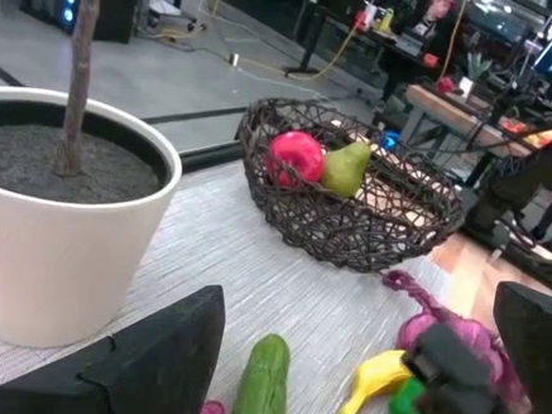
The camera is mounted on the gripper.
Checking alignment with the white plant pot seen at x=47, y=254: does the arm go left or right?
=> Going by the photo, left.
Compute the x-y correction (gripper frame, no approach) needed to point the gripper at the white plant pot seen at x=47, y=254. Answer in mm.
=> Move 161 mm left and 32 mm down.
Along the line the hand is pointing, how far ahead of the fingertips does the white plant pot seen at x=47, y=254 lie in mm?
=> The white plant pot seen at x=47, y=254: 107 mm.
